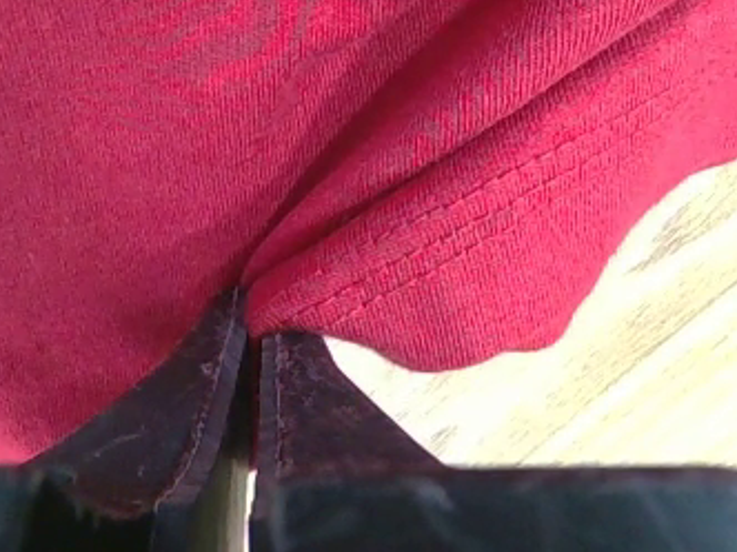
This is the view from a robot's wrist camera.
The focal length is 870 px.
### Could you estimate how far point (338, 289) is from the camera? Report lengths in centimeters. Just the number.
12.5

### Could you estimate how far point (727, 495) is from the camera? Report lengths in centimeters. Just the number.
3.5

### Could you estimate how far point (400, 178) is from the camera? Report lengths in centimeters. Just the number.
12.5

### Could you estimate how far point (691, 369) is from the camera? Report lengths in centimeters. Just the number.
19.6

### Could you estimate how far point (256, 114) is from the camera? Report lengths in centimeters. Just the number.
12.5

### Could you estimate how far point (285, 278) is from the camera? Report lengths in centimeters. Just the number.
12.8

